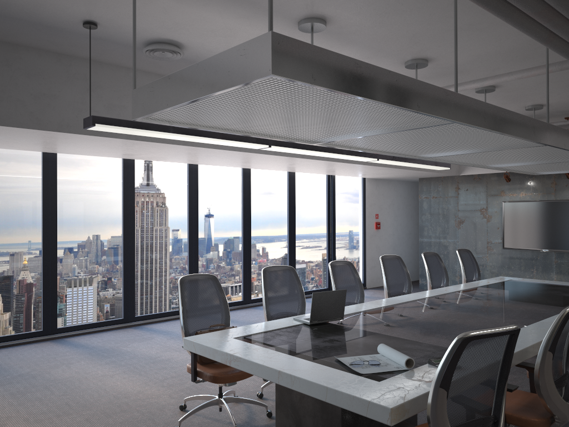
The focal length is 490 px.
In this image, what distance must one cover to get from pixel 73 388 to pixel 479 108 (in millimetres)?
4423

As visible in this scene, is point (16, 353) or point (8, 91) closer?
point (8, 91)

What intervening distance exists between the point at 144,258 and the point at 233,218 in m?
1.84

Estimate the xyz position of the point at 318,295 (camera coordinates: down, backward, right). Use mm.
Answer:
(693, -4167, 289)

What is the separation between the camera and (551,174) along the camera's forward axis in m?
9.24

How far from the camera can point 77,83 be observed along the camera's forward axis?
5.16 meters

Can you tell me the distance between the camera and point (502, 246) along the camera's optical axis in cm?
992

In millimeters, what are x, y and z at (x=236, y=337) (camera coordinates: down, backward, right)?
(945, -3766, -367)

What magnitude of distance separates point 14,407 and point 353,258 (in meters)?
7.87

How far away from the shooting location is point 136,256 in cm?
768

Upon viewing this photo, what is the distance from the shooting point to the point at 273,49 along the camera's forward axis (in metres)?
2.17

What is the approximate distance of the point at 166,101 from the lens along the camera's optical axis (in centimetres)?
285

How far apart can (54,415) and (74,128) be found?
278cm

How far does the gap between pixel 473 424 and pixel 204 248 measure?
660 centimetres

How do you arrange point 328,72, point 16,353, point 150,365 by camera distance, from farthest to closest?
point 16,353
point 150,365
point 328,72

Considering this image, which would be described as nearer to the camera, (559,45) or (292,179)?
(559,45)

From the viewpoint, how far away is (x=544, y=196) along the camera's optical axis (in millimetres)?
9321

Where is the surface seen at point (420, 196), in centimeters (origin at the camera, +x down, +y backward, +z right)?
(-39, -1129, 312)

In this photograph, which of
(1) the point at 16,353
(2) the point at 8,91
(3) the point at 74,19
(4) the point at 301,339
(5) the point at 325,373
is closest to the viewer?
(5) the point at 325,373

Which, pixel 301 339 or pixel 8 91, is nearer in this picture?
pixel 301 339

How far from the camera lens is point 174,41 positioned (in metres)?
4.72

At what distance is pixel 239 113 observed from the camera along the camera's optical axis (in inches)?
121

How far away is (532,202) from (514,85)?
3769 mm
